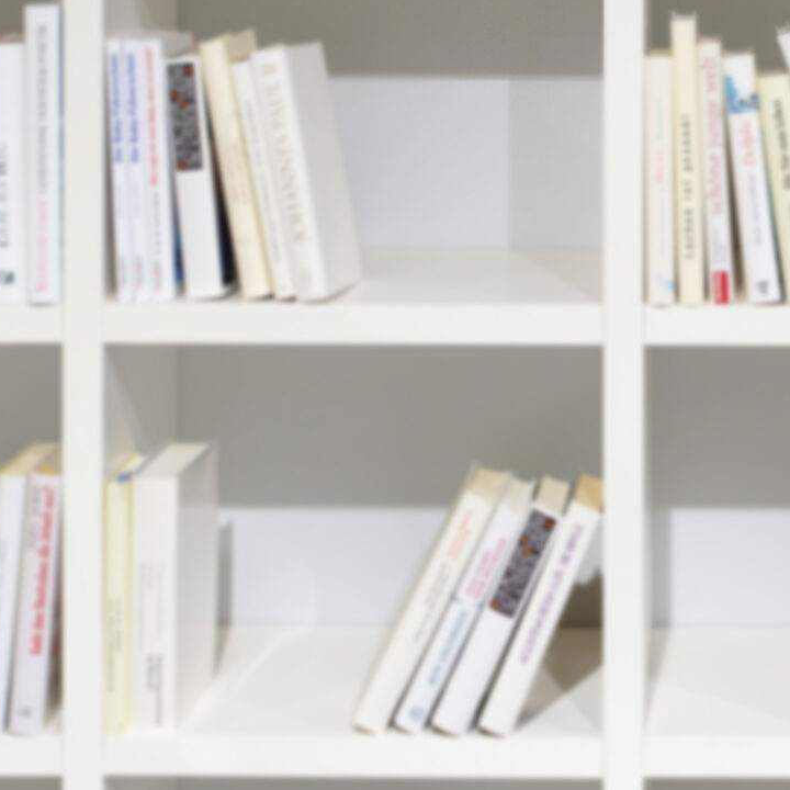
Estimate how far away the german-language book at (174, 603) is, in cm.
236.4
